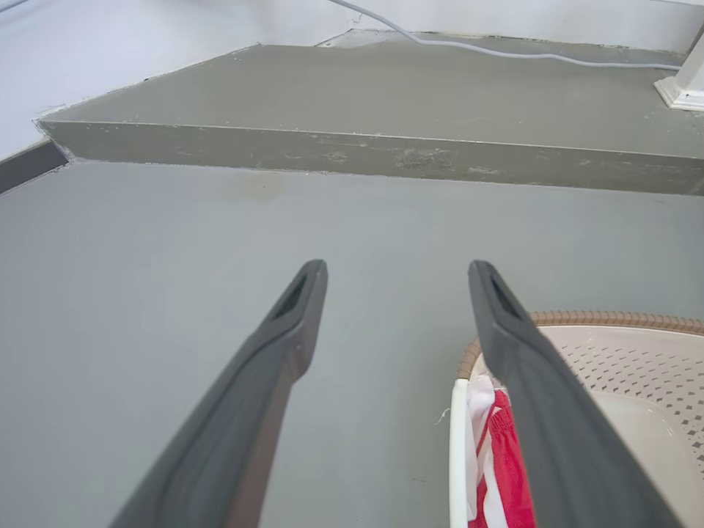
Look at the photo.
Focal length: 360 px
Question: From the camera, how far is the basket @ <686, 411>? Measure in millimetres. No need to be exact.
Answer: 322 mm

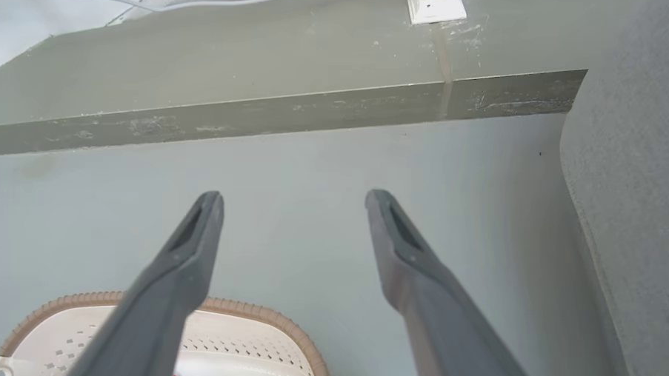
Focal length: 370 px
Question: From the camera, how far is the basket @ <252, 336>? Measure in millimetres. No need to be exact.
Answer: 298 mm

